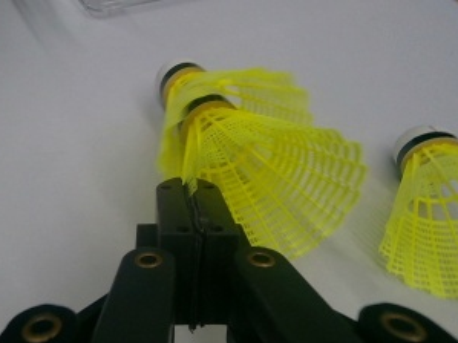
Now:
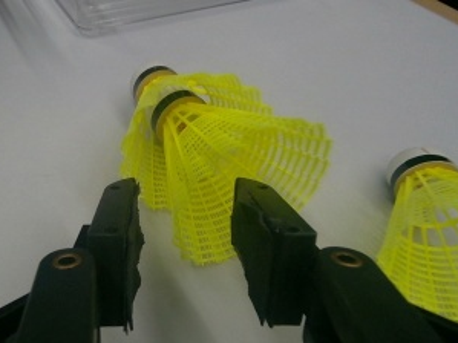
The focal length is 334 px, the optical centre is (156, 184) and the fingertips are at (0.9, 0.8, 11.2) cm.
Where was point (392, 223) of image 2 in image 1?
[399, 198]
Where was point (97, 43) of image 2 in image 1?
[107, 24]
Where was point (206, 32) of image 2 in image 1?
[215, 14]
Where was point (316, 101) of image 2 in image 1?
[322, 80]
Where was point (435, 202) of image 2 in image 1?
[441, 178]
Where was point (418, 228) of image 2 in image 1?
[424, 204]
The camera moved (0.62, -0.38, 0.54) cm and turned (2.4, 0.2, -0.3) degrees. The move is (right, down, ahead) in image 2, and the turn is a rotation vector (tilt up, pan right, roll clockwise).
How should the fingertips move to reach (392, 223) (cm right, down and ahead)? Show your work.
Same point in image 1: (399, 198)
Lens distortion: small, but the parallax is too slight for a reliable depth
Depth ≈ 14.2 cm
Right of the camera ≈ 10.2 cm
Down from the camera ≈ 1.7 cm
Offset = (right, down, depth) − fingertips = (10.2, 1.7, 14.2) − (0.9, 0.8, 11.2) = (9.3, 0.9, 3.0) cm
Between the fingers? no
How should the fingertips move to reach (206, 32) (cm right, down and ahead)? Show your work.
Same point in image 1: (215, 14)
Lens distortion: small
Without the rotation = (215, 14) rotated by (-2.4, -0.2, 0.3) degrees = (213, 32)
Disparity in x = 213 − 206 = 7 px, too small to triangulate
Depth ≈ 24.5 cm
Right of the camera = (x − centre x) × depth / focal length = (206 − 156) × 24.5 / 334 = 3.7 cm
Down from the camera = (y − centre y) × depth / focal length = (32 − 184) × 24.5 / 334 = -11.1 cm
Offset = (right, down, depth) − fingertips = (3.7, -11.1, 24.5) − (0.9, 0.8, 11.2) = (2.8, -11.9, 13.3) cm
Between the fingers? no
